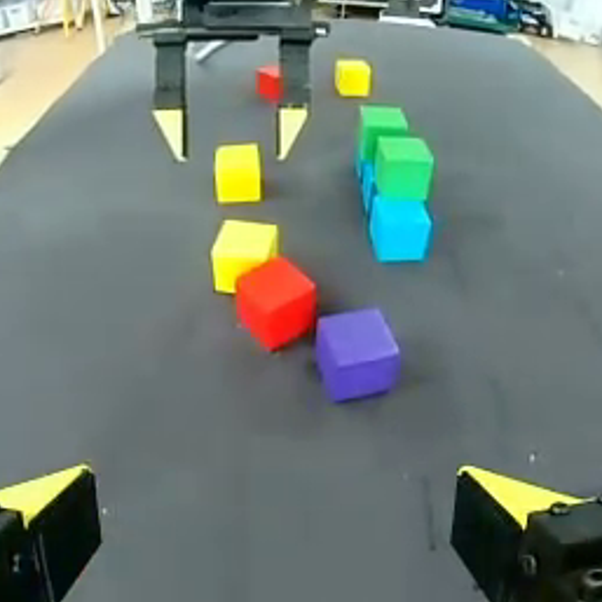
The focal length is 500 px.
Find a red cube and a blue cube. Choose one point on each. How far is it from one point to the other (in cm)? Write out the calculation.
Red cube: at (275, 293), depth ≈ 23.9 cm
Blue cube: at (401, 226), depth ≈ 28.6 cm
Difference across the image ≈ 8.3 cm
Depth difference = 28.6 - 23.9 = 4.7 cm
Total distance = √(difference across the image² + depth difference²) = √(8.3² + 4.7²) = 9.5 cm
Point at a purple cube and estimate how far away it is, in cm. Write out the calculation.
Location: (354, 343)
Edges: (349, 312), (366, 397)
Size in pixels = √((366 - 349)² + (397 - 312)²) = 87 px
True size ≈ 4.0 cm
Depth = focal length × true size / size in pixels = 500 × 4.0 / 87 = 23.0 cm
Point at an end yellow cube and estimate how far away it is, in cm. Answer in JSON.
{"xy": [354, 73], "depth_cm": 47.0}
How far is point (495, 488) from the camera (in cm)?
8.9
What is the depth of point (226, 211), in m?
0.34
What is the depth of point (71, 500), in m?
0.09
